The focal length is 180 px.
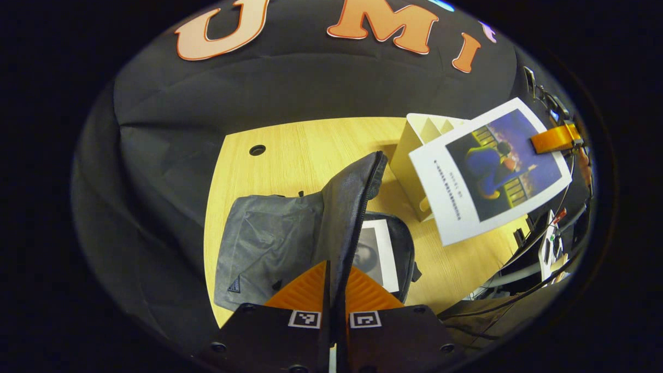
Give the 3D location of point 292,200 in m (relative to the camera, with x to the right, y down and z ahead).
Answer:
(-0.085, 0.035, 0.371)

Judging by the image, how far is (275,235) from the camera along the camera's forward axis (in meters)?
0.32

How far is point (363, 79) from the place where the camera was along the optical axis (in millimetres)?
490

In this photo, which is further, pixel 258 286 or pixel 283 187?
pixel 283 187

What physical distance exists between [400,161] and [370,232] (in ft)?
0.82

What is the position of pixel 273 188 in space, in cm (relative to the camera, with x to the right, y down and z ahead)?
(-15.0, 0.6, 43.0)

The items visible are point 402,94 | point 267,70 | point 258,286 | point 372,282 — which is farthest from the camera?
point 402,94

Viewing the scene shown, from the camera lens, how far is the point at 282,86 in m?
0.46

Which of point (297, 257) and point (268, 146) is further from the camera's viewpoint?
point (268, 146)

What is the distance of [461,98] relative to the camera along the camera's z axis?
0.52 metres

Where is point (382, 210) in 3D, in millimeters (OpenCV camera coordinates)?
(129, 68, 425)

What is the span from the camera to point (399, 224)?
32.3 centimetres

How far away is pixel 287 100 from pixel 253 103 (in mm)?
114

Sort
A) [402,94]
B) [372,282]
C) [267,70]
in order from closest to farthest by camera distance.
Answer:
[372,282] < [267,70] < [402,94]

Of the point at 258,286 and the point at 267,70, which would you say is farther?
the point at 267,70

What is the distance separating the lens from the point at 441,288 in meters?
0.29

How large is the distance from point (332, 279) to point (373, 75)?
2.122 feet

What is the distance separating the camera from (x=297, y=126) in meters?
0.60

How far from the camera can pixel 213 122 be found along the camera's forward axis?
0.48 meters

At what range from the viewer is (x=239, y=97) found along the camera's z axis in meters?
0.44

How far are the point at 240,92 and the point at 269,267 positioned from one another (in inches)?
21.98

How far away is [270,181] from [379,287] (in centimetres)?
41.3

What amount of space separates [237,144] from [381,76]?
573 mm
